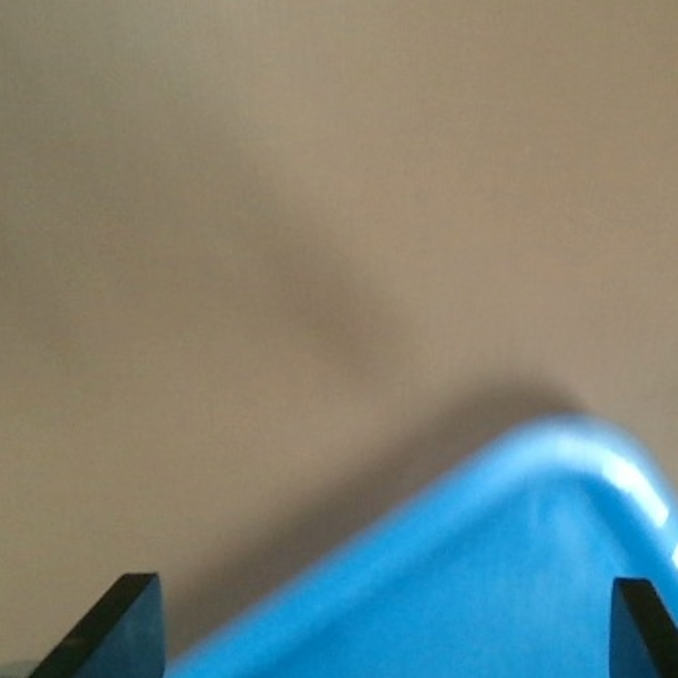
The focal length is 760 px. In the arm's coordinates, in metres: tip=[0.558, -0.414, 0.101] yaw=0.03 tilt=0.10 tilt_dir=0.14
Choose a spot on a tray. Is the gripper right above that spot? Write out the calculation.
Tray: pixel (665, 529)
Where the gripper would land: (376, 485)
Gap right in the picture ~ 0.093 m
Gap up in the picture ~ -0.010 m
Picture right, in the arm's axes = (cos(yaw), sin(yaw)) = (cos(0.03), sin(0.03)) = (1.000, 0.030)
Picture up, in the arm's axes = (-sin(yaw), cos(yaw)) = (-0.030, 1.000)
Move = gap right * picture right + gap up * picture up = 0.093 * (1.000, 0.030) + (-0.010) * (-0.030, 1.000) = (0.093, -0.007) m
Target = tip + move = (0.558, -0.414) + (0.093, -0.007) = (0.651, -0.421) m
Length of the move = sqrt(0.093**2 + (-0.007)**2) = 0.093 m
Lined up (within 0.02 m)? 0.093 >= 0.02, so no
